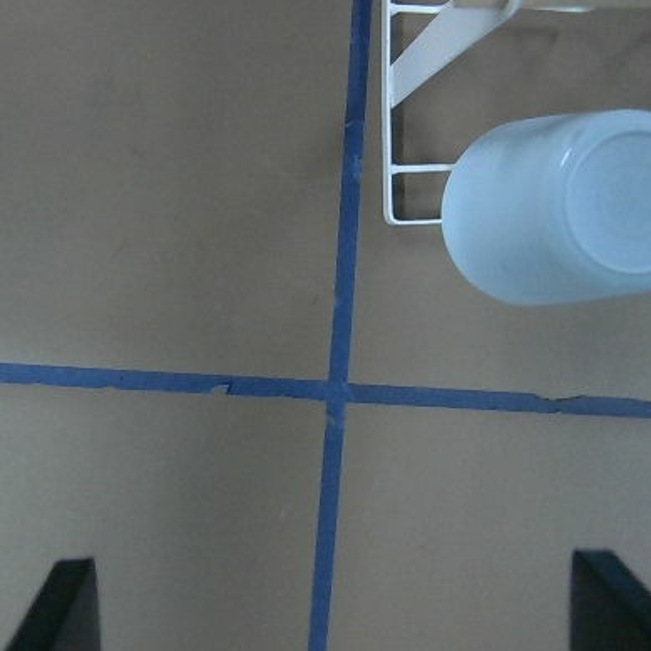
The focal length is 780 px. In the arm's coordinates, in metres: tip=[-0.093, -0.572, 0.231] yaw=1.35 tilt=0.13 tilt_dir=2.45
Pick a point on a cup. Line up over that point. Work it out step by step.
Cup: pixel (586, 206)
Where the gripper would land: (272, 414)
Gap right in the image: about 0.090 m
Gap up in the image: about 0.085 m
Image right, in the arm's axes = (cos(yaw), sin(yaw)) = (cos(1.35), sin(1.35)) = (0.219, 0.976)
Image up, in the arm's axes = (-sin(yaw), cos(yaw)) = (-0.976, 0.219)
Move = gap right * image right + gap up * image up = 0.090 * (0.219, 0.976) + 0.085 * (-0.976, 0.219) = (-0.063, 0.106) m
Goal = tip + move = (-0.093, -0.572) + (-0.063, 0.106) = (-0.156, -0.466) m
Length of the move = sqrt((-0.063)^2 + 0.106^2) = 0.123 m
Lined up before moving (within 0.02 m)? 0.123 >= 0.02, so no
